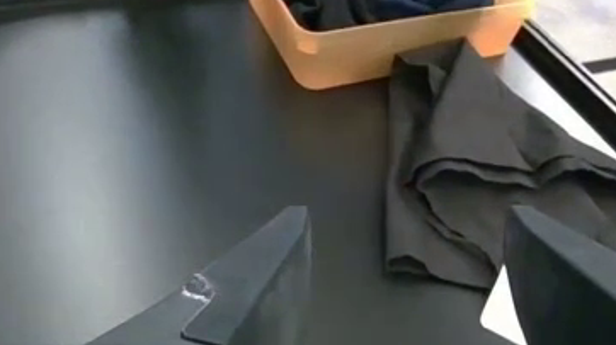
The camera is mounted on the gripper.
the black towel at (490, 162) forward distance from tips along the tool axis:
29 centimetres
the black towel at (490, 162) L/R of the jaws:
right
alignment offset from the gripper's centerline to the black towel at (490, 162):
right 8 centimetres, down 11 centimetres
